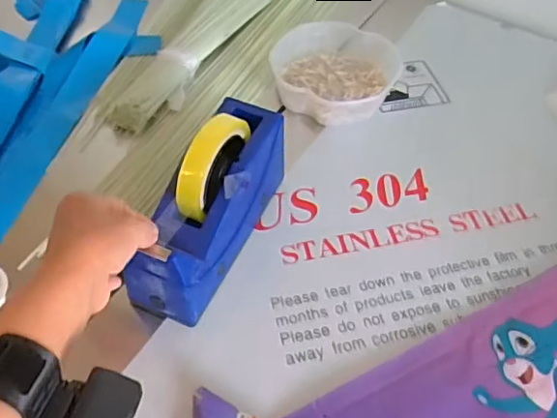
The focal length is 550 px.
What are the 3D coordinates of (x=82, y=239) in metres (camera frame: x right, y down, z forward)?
(-0.122, 0.019, 0.345)

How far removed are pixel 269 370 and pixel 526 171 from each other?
0.378 meters

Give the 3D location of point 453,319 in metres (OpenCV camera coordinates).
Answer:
(0.162, 0.103, 0.512)

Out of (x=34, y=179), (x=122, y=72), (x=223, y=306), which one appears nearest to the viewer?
(x=223, y=306)

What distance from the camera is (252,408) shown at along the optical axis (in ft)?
1.476

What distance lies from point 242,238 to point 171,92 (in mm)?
237

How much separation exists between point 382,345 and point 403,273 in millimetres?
81

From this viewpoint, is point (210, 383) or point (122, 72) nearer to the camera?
point (210, 383)

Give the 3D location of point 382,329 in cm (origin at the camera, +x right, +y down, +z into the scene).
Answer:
(9.5, 11.0, 50.6)

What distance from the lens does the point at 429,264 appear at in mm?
549

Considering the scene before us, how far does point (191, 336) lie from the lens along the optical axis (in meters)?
0.492

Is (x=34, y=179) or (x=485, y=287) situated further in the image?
(x=34, y=179)

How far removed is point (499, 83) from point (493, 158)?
0.138 meters

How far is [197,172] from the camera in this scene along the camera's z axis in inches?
18.52

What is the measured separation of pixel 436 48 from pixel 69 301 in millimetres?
628

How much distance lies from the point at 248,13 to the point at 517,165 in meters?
0.418

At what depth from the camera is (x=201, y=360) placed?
477 mm

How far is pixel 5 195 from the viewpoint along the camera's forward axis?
0.575 m

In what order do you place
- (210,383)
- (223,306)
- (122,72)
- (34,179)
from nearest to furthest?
(210,383)
(223,306)
(34,179)
(122,72)

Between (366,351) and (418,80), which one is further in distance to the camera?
(418,80)

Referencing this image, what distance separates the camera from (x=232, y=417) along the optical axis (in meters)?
0.438

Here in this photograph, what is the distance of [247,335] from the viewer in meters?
0.495

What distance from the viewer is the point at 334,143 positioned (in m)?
0.643
